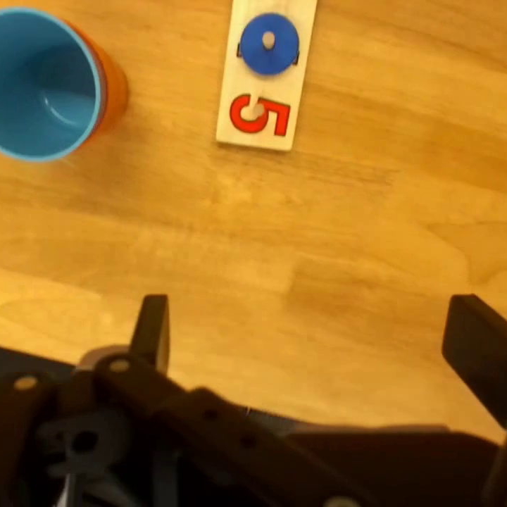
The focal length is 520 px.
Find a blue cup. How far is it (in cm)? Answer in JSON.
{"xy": [22, 84], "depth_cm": 34.7}
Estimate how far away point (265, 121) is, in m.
0.359
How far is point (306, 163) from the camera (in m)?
0.377
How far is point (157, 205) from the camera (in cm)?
39.6
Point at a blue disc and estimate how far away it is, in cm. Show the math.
Position in the image: (260, 62)
Opposite edges: (239, 44), (298, 44)
Span in pixels = 298 − 239 = 59 px
Actual span ≈ 3.9 cm
Depth = focal length × actual span ÷ span in pixels = 520 × 3.9 ÷ 59 = 34.4 cm
